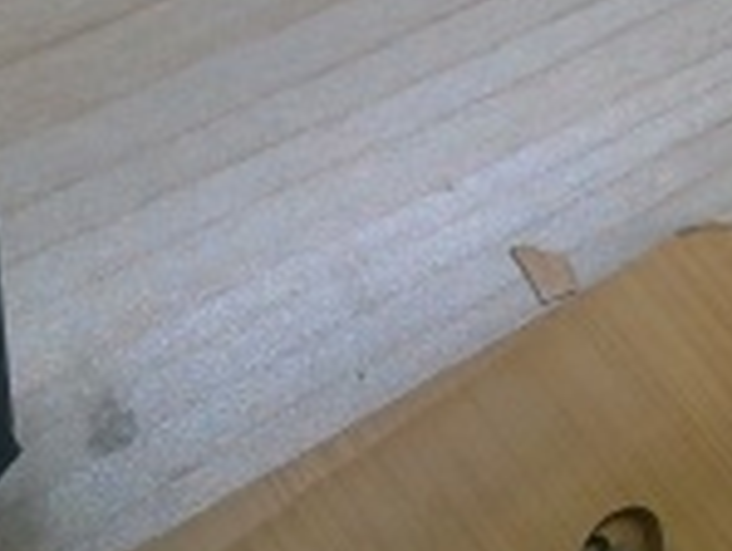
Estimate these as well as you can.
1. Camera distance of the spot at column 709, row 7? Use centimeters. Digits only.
16.4
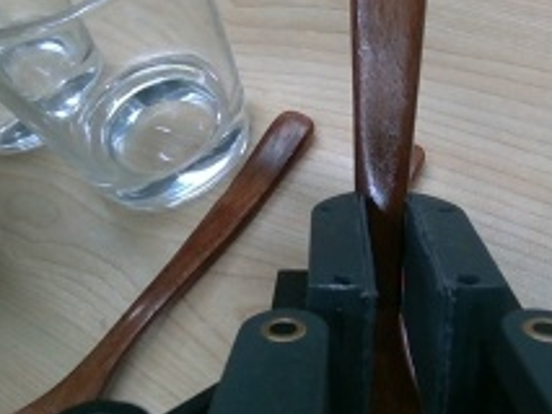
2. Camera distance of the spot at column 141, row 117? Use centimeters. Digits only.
16.7
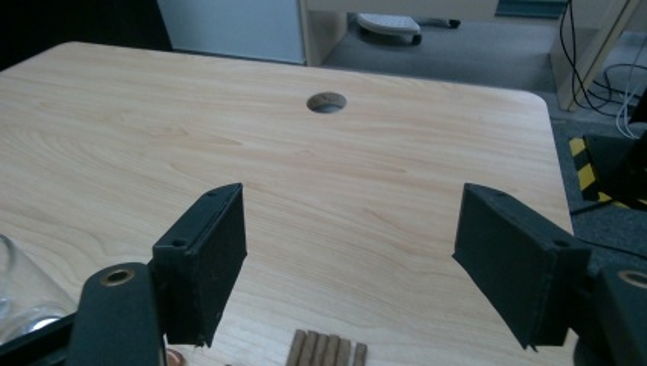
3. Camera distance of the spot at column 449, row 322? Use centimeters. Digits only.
21.4
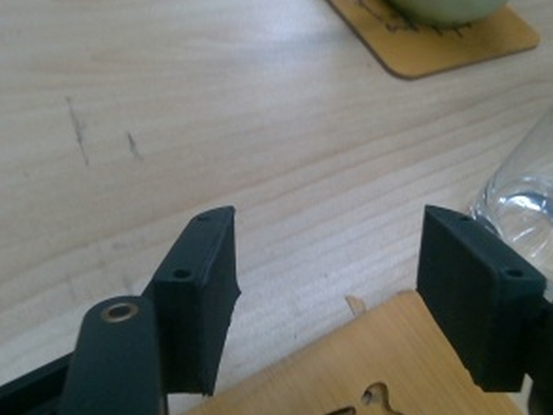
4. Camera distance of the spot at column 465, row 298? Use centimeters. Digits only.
8.1
